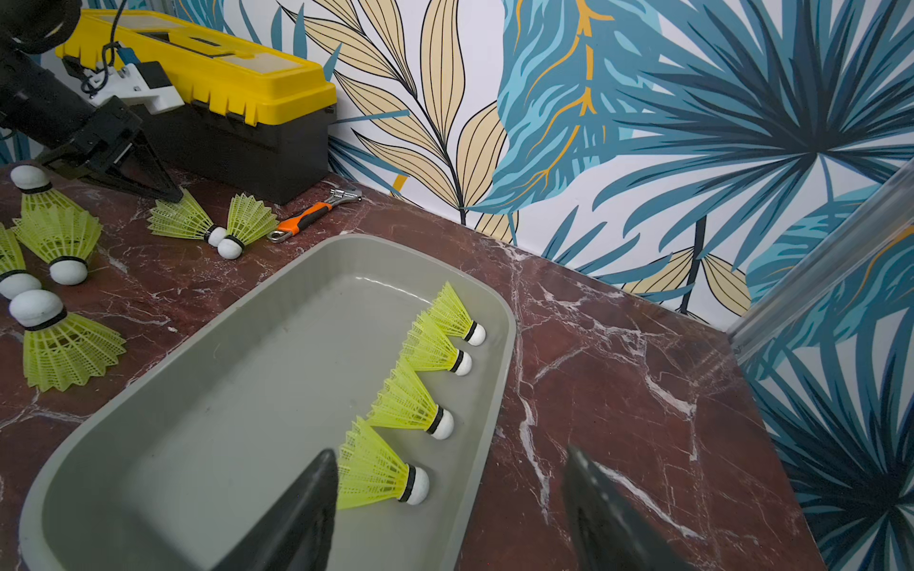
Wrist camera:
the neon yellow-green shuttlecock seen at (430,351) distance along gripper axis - 8.1 inches
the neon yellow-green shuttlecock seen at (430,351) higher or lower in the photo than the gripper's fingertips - higher
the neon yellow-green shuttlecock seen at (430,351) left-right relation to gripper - left
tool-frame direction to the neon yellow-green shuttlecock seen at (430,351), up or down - down
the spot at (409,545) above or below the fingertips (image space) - below
